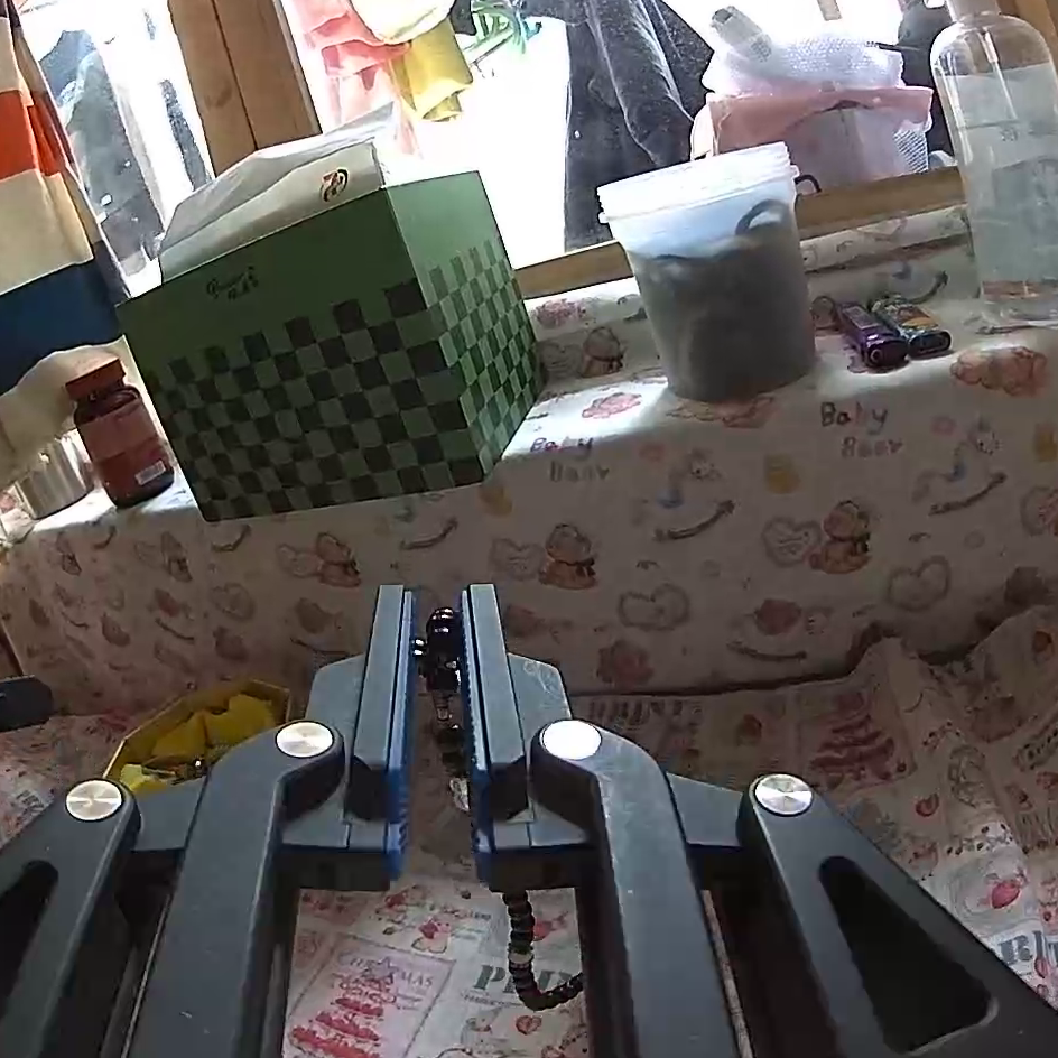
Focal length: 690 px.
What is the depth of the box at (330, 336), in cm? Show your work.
True span ≈ 13.0 cm
Edges: (292, 227), (386, 494)
Span in the image = sqrt((386 - 292)^2 + (494 - 227)^2) = 283 px
Depth = focal length * true span / span in the image = 690 * 13.0 / 283 = 31.7 cm
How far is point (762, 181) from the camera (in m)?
0.254
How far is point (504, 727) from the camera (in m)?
0.082
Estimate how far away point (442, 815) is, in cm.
29.2
